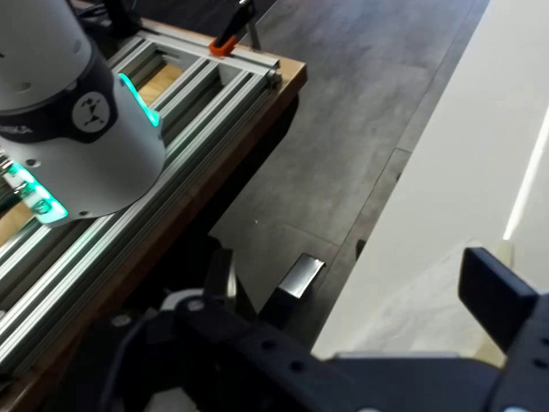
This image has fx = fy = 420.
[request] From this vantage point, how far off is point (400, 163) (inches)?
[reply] 50.5in
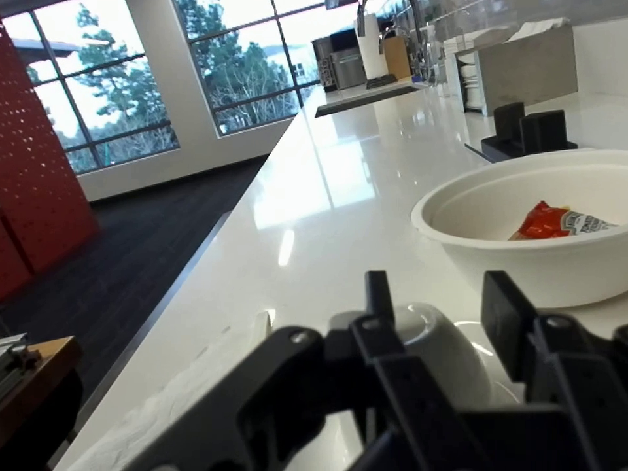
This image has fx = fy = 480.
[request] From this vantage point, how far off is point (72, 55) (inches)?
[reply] 182.5in
